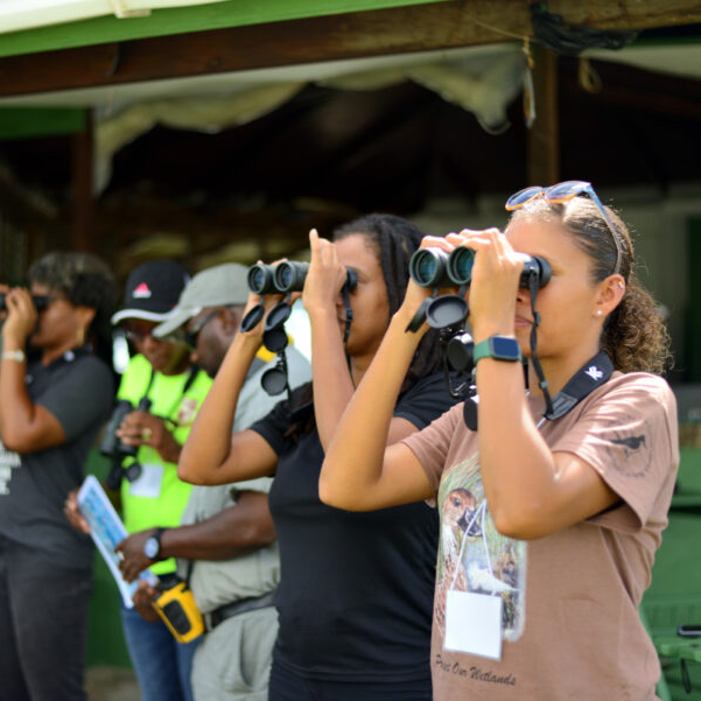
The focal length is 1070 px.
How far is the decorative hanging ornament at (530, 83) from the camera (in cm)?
372.9
